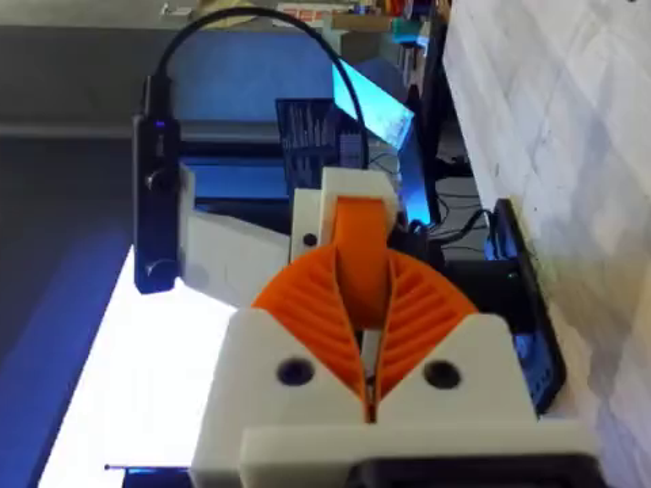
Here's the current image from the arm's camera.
- the surface at [288, 115] z-depth (feet): 6.2
- the surface at [319, 115] camera depth (feet): 6.2
- 3D distance between the surface at [198, 365] and the surface at [288, 115] (feet): 4.1
- the surface at [195, 344] / the surface at [605, 110] distance (feet): 7.8
- the surface at [605, 110] observed depth (feet): 1.0
- the surface at [174, 349] distance to camera (feet): 8.0
- more remote of the surface at [195, 344] and the surface at [151, 157]: surface at [195, 344]
